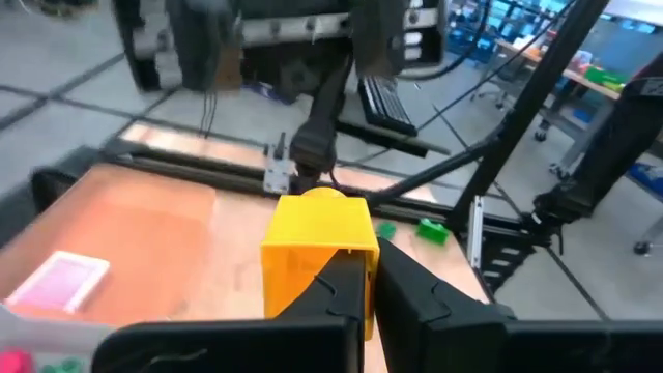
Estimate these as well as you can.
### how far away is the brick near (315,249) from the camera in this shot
About 0.09 metres

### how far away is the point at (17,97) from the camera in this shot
About 2.08 metres

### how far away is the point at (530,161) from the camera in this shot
About 3.86 metres

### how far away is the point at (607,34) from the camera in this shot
About 3.76 metres

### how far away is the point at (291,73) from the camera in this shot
About 0.21 metres

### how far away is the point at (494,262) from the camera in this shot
About 0.83 metres

